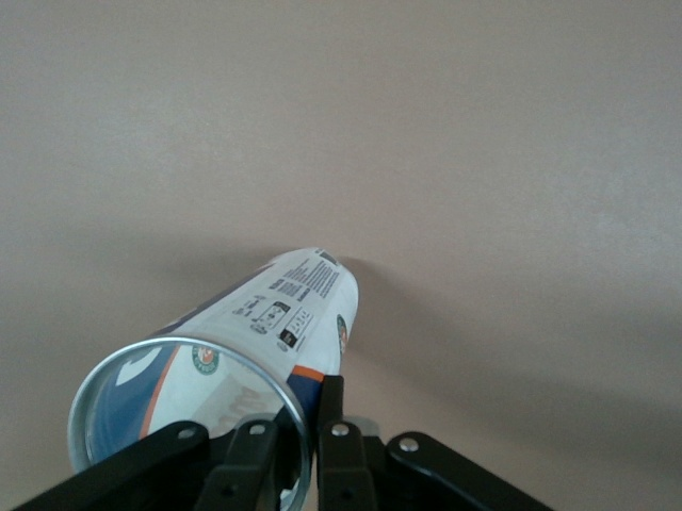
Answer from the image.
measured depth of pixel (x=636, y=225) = 12.2 inches.
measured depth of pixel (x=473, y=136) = 12.7 inches.
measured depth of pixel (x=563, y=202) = 12.5 inches.
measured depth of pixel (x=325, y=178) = 13.4 inches.
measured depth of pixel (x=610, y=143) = 12.2 inches.
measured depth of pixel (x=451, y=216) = 13.0 inches.
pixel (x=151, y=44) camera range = 13.9 inches.
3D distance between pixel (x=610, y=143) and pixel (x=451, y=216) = 5.1 inches.
